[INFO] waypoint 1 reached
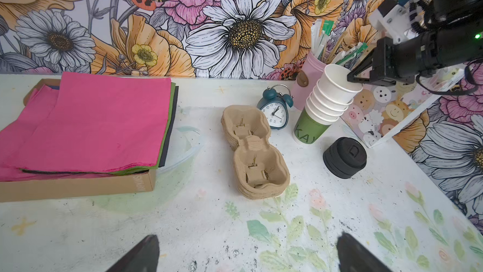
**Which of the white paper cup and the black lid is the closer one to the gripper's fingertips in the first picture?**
the white paper cup

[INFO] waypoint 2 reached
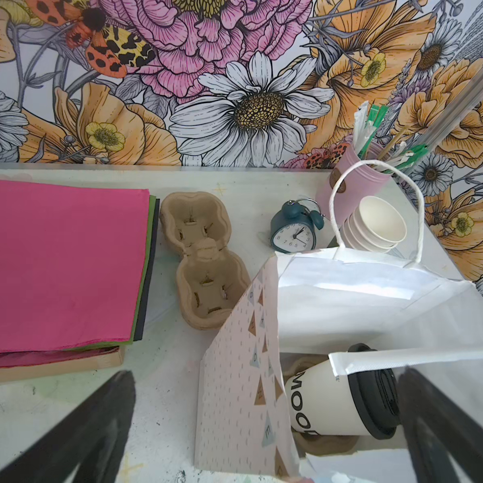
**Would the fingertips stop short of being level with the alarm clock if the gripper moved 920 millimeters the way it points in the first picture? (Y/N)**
N

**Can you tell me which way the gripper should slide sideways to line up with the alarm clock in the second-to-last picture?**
right

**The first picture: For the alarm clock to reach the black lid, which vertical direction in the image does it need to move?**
down

